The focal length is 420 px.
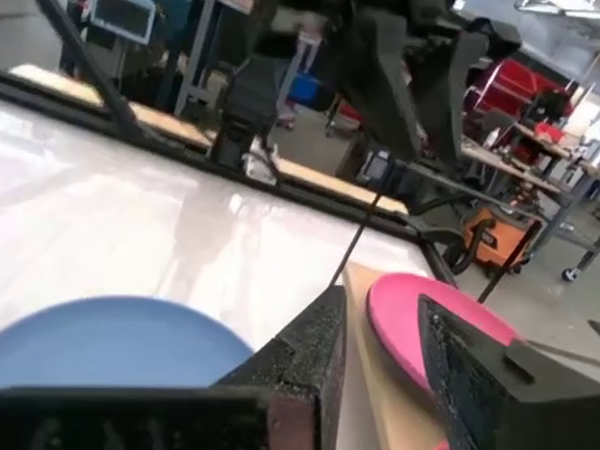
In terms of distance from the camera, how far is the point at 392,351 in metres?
0.330

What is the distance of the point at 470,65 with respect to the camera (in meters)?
0.266

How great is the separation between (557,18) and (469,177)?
233.2 cm

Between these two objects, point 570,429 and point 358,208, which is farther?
point 358,208

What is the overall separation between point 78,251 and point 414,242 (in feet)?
1.673

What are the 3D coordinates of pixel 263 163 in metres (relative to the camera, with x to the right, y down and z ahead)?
(-0.056, -0.098, 0.680)

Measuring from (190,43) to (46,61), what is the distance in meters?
1.040

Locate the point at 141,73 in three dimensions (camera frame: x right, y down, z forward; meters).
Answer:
(-0.996, -0.959, 2.753)

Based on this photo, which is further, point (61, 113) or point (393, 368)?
point (61, 113)

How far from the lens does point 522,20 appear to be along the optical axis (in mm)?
4267

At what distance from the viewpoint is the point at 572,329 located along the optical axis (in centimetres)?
254.8

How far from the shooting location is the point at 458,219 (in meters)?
3.226

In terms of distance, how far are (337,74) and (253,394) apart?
0.243 metres

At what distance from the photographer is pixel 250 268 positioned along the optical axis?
0.477 metres

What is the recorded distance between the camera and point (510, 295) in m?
2.629

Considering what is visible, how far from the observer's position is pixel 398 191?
2990mm

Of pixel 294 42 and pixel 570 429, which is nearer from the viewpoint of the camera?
pixel 570 429

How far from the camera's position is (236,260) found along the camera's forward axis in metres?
0.478

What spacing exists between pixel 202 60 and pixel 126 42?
0.417m

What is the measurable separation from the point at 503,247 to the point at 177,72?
8.055 feet

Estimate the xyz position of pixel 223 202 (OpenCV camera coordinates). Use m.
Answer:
(-0.102, -0.031, 0.580)

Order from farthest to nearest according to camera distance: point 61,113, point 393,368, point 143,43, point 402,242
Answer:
point 143,43
point 402,242
point 61,113
point 393,368

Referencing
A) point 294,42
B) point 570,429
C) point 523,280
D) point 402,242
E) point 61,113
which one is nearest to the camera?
point 570,429
